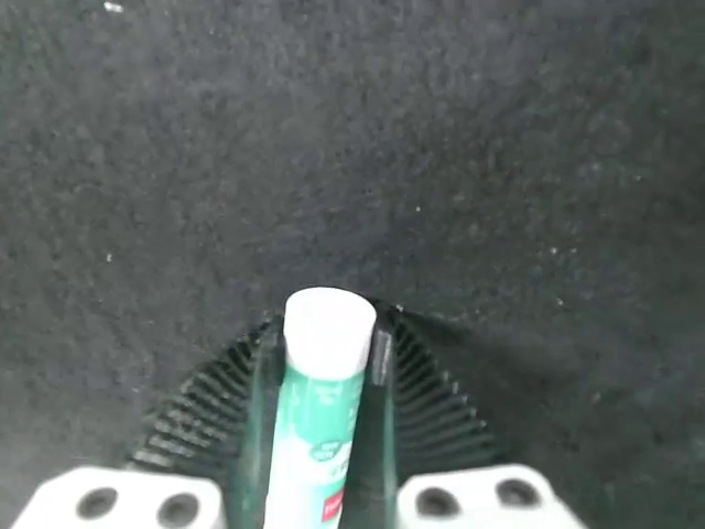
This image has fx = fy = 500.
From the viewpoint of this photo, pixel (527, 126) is 10.2 cm away.
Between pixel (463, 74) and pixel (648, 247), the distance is 5.3 cm.
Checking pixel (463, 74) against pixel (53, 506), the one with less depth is pixel (53, 506).
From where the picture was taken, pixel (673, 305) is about 10.9 cm away.
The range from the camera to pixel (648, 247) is 10.6 cm.
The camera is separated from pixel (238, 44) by 10.8 cm.
